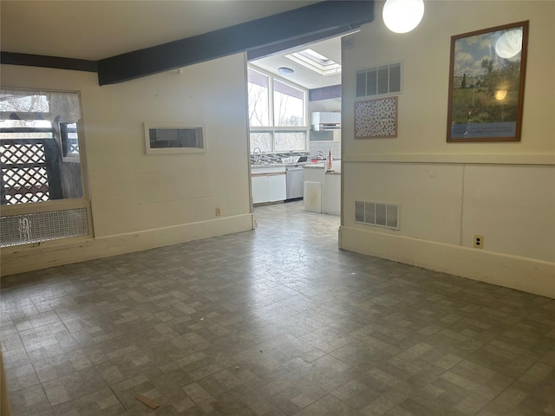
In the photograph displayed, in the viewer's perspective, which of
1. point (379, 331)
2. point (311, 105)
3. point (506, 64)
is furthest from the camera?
point (311, 105)

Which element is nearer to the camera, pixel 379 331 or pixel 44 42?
pixel 379 331

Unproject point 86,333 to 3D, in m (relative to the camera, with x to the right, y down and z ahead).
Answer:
(-1.42, 0.93, 2.86)

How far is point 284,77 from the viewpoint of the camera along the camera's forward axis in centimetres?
930

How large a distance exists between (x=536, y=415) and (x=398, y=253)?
8.18 feet

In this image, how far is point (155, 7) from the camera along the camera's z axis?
2.80 m

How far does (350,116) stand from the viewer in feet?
15.3

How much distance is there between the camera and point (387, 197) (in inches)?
174

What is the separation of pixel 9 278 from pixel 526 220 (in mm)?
5150

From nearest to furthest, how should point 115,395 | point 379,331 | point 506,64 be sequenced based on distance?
point 115,395
point 379,331
point 506,64

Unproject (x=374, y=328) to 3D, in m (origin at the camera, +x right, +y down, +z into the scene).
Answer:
(0.71, 0.88, 2.81)

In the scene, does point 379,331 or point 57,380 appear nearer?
point 57,380

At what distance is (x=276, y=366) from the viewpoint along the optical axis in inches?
93.1

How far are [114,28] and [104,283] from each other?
240cm

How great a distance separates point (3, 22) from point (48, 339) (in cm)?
244

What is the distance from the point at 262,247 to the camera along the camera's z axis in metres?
5.09

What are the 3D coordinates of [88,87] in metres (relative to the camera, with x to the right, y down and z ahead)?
(-2.24, -1.43, 4.54)

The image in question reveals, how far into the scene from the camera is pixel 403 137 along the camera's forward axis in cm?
418

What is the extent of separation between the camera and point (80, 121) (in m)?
4.55

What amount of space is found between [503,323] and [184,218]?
406 centimetres

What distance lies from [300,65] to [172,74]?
4.19 m

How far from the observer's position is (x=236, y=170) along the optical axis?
5961 mm

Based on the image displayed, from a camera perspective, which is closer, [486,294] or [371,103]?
[486,294]
